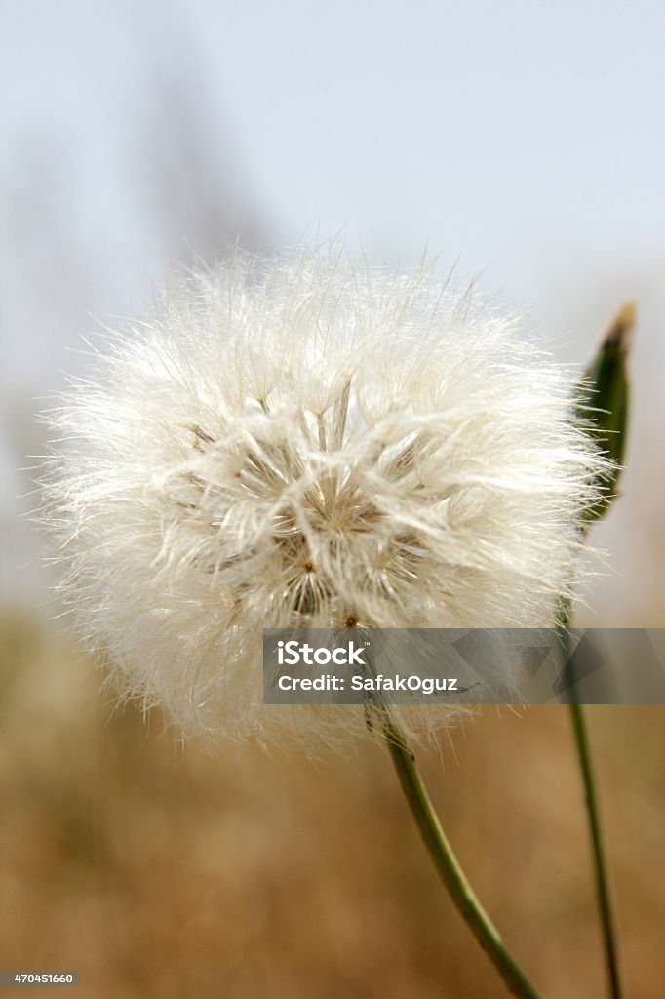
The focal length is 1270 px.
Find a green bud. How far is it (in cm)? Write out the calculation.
Pixel: (608, 402)
Edges: (598, 519), (622, 305)
Apparent span = √((622 − 598)² + (519 − 305)²) = 215 px
Real span ≈ 2.2 cm
Distance from the camera = focal length × real span ÷ apparent span = 1270 × 2.2 ÷ 215 = 13.0 cm
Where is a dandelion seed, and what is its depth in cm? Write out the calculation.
Pixel: (310, 479)
Edges: (63, 542), (570, 411)
Apparent span = √((570 − 63)² + (542 − 411)²) = 524 px
Real span ≈ 4.9 cm
Distance from the camera = focal length × real span ÷ apparent span = 1270 × 4.9 ÷ 524 = 11.9 cm
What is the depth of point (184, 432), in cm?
12.1
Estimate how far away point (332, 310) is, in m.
0.125
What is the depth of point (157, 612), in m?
0.119
